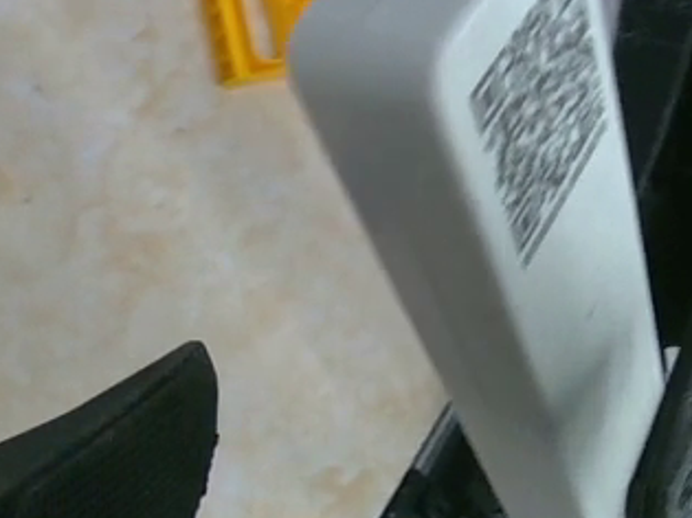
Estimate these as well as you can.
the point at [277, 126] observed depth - 61.1 cm
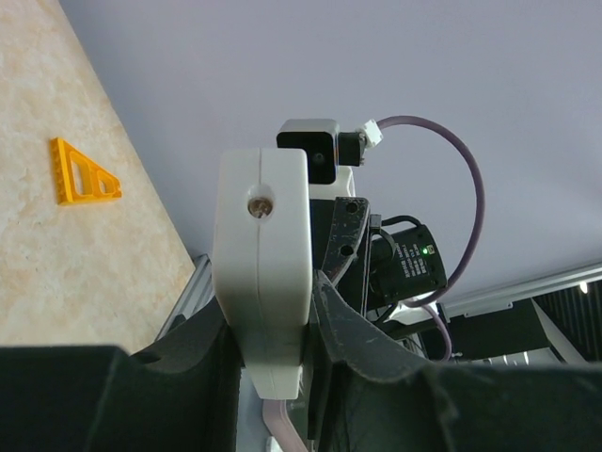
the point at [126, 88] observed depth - 77.1 cm
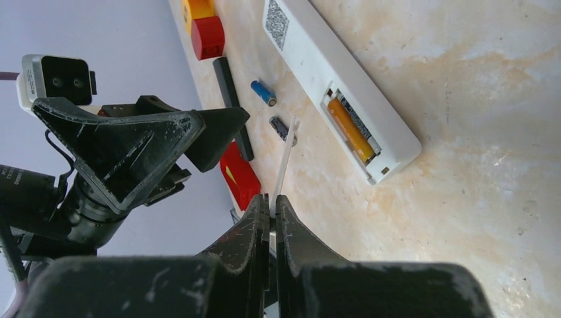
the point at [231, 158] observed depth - 46.4 cm
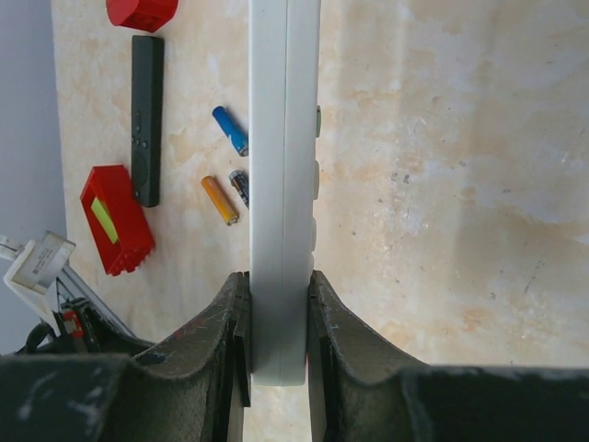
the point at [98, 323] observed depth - 29.7 cm
